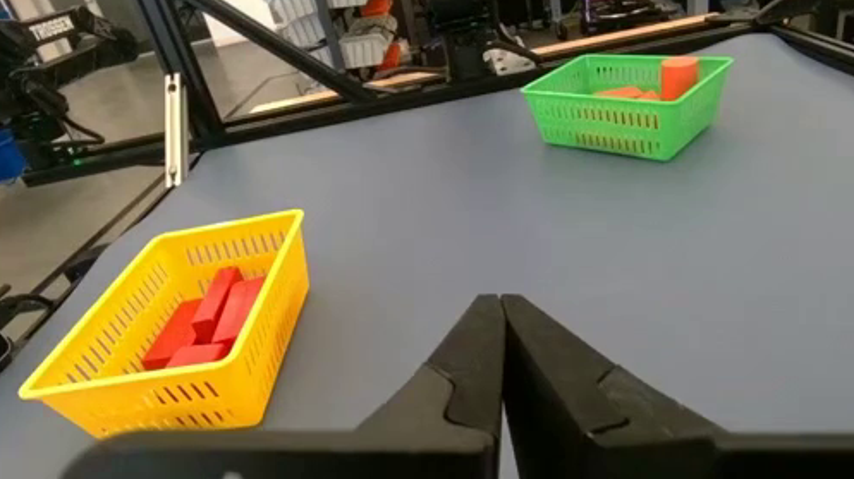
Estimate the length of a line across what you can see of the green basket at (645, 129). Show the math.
Actual size ≈ 15.8 cm
Opposite edges: (529, 105), (717, 109)
Apparent size = √((717 - 529)² + (109 - 105)²) = 188 px
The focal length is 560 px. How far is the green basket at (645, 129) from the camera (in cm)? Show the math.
Depth = focal length × actual size / apparent size = 560 × 15.8 / 188 = 47.1 cm
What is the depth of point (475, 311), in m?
0.096
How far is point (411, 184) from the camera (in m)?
0.505
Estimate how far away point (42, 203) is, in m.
3.119
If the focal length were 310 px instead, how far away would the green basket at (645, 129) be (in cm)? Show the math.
Depth = focal length × actual size / apparent size = 310 × 15.8 / 188 = 26.1 cm
